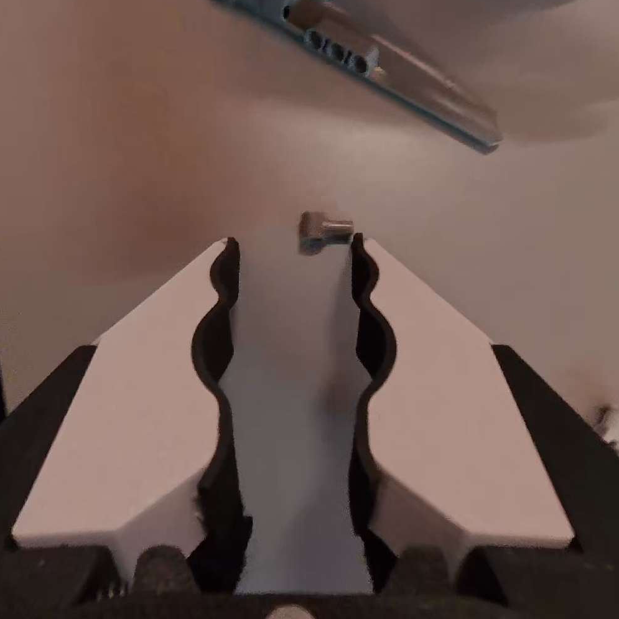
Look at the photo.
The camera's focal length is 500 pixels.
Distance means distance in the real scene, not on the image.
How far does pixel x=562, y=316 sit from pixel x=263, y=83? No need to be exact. Roughly 0.12 m.
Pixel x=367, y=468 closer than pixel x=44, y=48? Yes.
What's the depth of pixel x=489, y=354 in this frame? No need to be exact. Roughly 0.09 m.
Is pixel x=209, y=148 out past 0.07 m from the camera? Yes.
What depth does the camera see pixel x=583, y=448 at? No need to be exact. Roughly 0.08 m.
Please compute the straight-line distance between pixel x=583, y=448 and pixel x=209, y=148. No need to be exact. Roughly 0.13 m.
